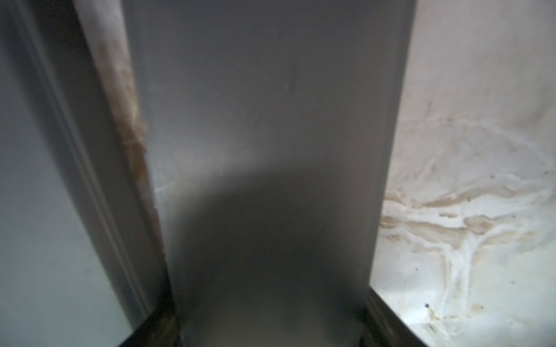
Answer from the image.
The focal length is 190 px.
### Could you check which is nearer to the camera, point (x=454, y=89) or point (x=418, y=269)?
point (x=454, y=89)

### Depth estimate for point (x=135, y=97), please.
approx. 72 mm

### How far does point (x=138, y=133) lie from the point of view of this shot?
approx. 75 mm

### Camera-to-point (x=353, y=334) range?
approx. 84 mm

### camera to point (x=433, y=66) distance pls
approx. 74 mm

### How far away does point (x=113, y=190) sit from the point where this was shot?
approx. 68 mm

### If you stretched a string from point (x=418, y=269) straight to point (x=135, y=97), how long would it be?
approx. 148 mm

